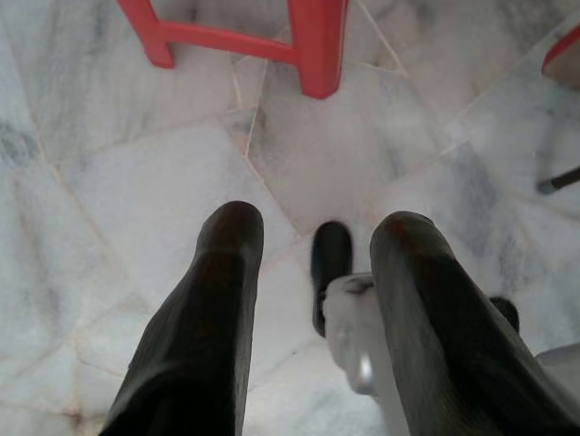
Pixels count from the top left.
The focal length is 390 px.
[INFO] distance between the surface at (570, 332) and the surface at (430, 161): 38.0 centimetres
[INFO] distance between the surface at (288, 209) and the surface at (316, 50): 26.5 centimetres
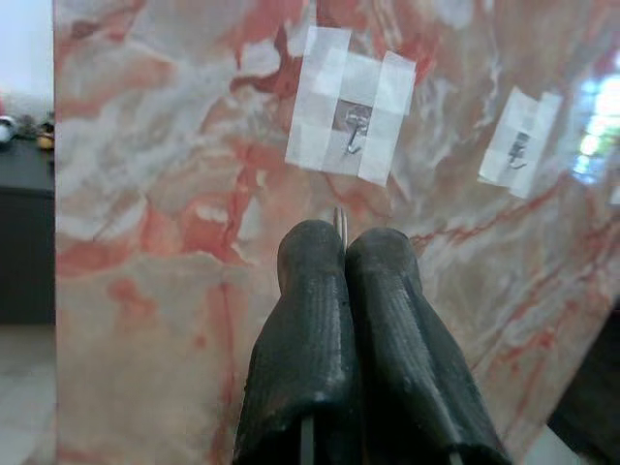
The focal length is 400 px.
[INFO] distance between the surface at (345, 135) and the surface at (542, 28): 22.6 centimetres
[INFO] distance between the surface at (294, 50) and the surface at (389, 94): 9.1 centimetres
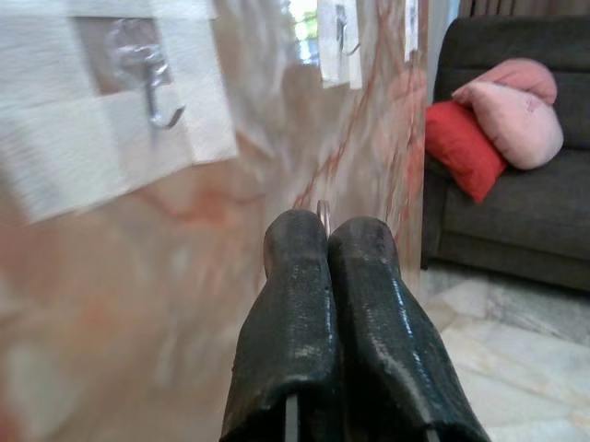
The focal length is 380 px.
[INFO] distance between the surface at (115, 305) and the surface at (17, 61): 8.7 centimetres
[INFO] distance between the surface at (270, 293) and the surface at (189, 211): 11.5 centimetres
